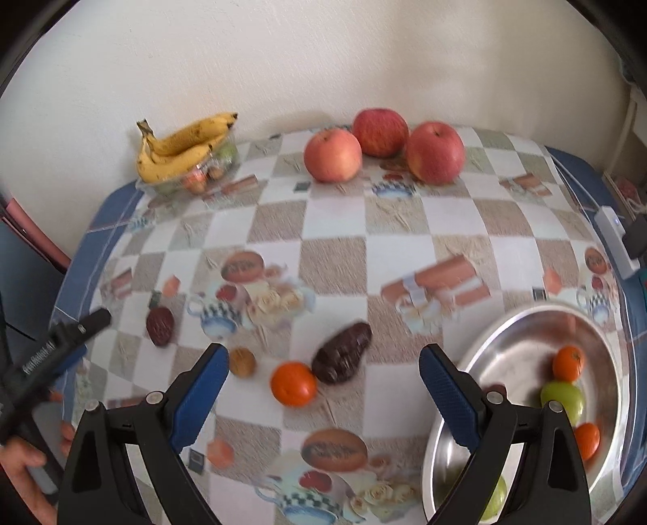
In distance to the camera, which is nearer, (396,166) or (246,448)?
(246,448)

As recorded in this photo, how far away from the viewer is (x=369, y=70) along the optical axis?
28.1 centimetres

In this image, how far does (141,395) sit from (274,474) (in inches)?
7.12

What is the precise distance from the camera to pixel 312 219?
0.270 metres

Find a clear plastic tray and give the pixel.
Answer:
(161,187)

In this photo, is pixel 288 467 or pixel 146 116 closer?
pixel 288 467

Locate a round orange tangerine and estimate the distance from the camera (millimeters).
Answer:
(292,383), 170 millimeters

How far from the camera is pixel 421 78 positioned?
0.902 feet

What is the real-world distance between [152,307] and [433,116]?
521 mm

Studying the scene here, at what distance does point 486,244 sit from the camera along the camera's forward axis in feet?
0.702

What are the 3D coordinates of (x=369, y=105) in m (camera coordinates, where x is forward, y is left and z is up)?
(0.337, -0.079, 0.289)

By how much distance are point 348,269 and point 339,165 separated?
12.8 centimetres

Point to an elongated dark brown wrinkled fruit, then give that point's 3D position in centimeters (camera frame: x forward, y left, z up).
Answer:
[342, 357], at (16.9, -1.4, -5.6)

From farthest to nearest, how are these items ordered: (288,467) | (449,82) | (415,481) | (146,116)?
1. (146,116)
2. (449,82)
3. (288,467)
4. (415,481)

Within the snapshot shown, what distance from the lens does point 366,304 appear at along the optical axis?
8.58 inches

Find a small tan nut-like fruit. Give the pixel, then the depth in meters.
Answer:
(242,362), 0.192 meters

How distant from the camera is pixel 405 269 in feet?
0.730

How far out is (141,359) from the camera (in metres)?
0.232

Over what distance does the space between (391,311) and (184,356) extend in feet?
0.705

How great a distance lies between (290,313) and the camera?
0.228 metres

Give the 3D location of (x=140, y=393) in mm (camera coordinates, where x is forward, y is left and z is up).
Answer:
(210, 215, -136)
